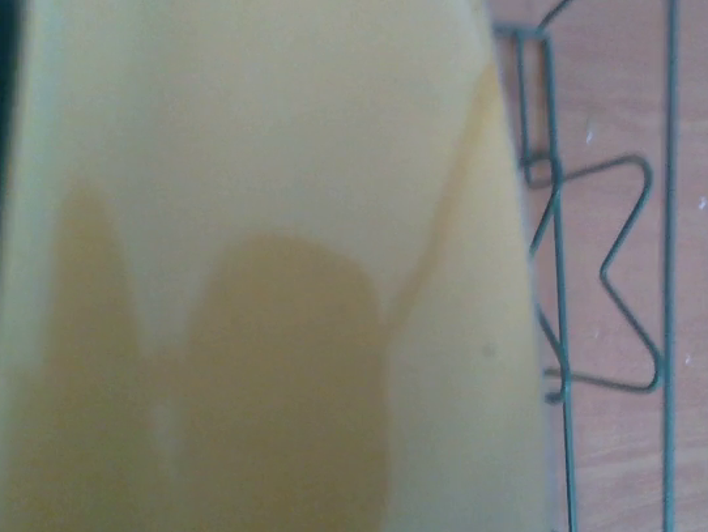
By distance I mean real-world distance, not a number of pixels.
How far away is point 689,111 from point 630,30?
5.4cm

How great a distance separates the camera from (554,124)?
0.787ft

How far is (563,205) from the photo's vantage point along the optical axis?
0.790 ft

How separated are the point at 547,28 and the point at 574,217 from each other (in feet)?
0.304

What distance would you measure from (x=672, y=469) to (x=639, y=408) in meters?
0.039

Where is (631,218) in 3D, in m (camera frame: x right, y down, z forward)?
(0.139, -0.023, 0.248)

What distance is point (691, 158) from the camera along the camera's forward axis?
0.260 metres

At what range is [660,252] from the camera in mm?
255

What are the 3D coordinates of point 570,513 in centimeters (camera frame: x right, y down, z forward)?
(10.3, 11.8, 23.9)

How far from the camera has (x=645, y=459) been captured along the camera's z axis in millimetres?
252

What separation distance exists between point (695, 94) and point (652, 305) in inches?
4.56

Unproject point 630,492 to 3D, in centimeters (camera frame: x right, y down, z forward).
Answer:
(13.8, 11.3, 24.9)

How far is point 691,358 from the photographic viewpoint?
10.20 inches

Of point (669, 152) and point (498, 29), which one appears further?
point (669, 152)

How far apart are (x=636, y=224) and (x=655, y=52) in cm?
9.1

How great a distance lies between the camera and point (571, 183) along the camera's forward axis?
242 millimetres

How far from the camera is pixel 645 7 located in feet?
0.833

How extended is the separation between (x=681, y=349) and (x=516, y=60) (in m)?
0.170

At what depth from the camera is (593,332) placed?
9.63 inches
